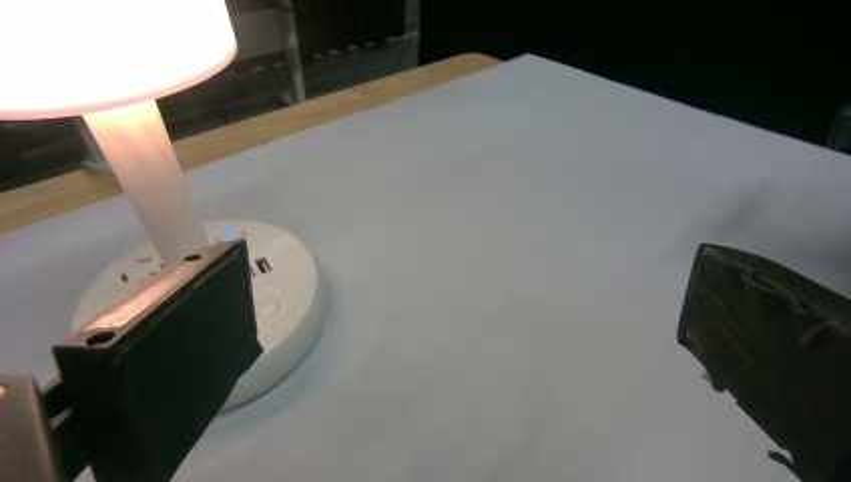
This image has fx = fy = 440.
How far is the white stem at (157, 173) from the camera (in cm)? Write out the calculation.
Physical size ~ 2.1 cm
Edges: (125, 190), (177, 164)
Apparent size = sqrt((177 - 125)**2 + (190 - 164)**2) = 58 px
Distance = focal length * physical size / apparent size = 440 * 2.1 / 58 = 15.9 cm
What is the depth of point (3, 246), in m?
0.278
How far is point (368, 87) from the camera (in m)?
0.519
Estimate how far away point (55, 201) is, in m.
0.330
